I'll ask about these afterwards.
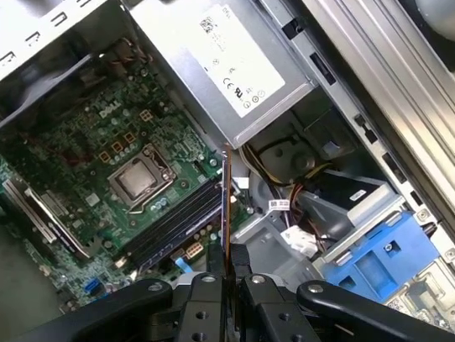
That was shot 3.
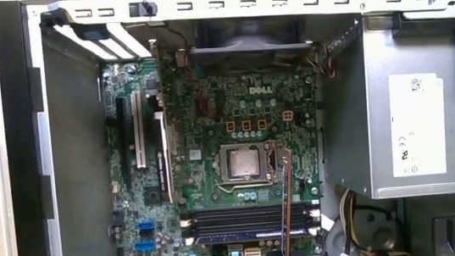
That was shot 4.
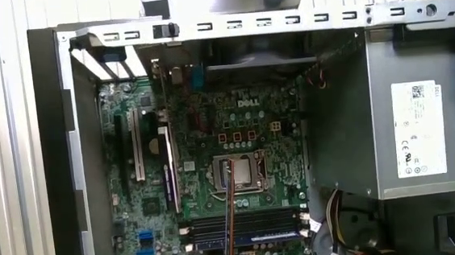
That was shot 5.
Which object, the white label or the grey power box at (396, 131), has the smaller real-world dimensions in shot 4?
The white label

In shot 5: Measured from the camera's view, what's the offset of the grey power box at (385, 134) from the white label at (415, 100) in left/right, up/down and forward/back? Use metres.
0.026 meters to the left / 0.029 meters down / 0.000 meters forward

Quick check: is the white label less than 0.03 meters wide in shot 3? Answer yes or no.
No

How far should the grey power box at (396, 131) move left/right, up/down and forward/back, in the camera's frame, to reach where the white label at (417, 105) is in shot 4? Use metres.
0.016 meters to the right / 0.020 meters up / 0.000 meters back

